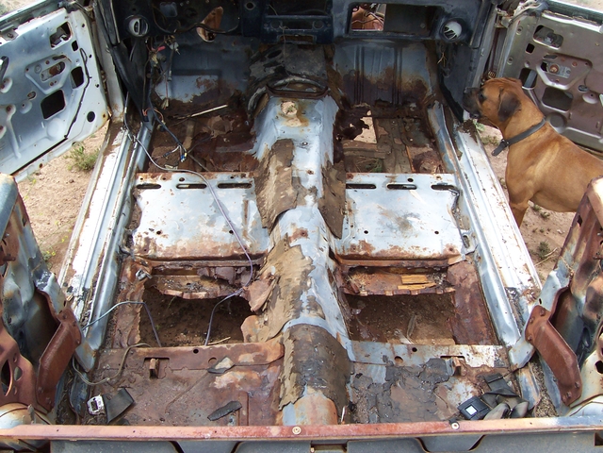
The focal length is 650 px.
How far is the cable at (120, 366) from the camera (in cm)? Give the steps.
Edge pixels: (71, 367), (149, 346)
Actual size ≈ 22.1 cm
Apparent size = √((149 − 71)² + (367 − 346)²) = 81 px
Distance = focal length × actual size / apparent size = 650 × 22.1 / 81 = 177.3 cm
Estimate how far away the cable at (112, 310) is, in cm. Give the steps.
Edge pixels: (82, 327), (161, 344)
Actual size ≈ 24.3 cm
Apparent size = √((161 − 82)² + (344 − 327)²) = 81 px
Distance = focal length × actual size / apparent size = 650 × 24.3 / 81 = 195.0 cm
